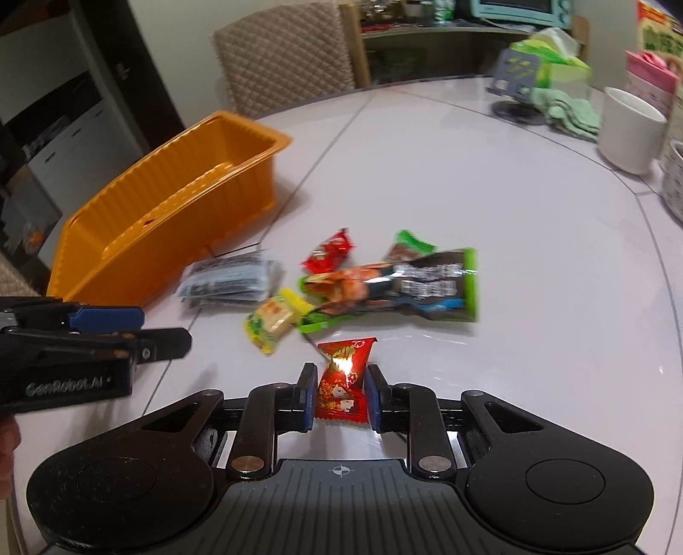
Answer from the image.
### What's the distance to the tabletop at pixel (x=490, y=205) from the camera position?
Around 24.8 cm.

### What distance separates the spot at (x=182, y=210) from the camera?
Roughly 22.8 cm from the viewpoint.

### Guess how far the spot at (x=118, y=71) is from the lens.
About 180.2 cm from the camera.

